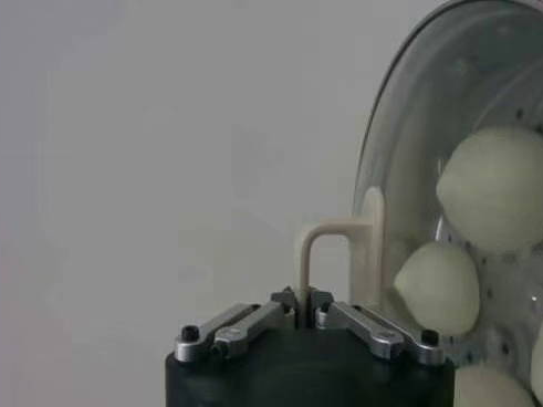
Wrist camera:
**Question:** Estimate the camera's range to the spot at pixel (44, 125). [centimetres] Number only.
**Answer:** 48.2

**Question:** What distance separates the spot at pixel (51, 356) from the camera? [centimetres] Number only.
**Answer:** 52.4

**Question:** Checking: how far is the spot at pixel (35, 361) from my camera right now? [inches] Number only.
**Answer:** 20.7

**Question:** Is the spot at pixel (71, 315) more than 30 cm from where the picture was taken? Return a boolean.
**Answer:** true

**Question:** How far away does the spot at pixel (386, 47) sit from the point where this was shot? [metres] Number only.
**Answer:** 0.467

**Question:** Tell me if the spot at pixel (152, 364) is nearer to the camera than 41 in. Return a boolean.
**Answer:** true

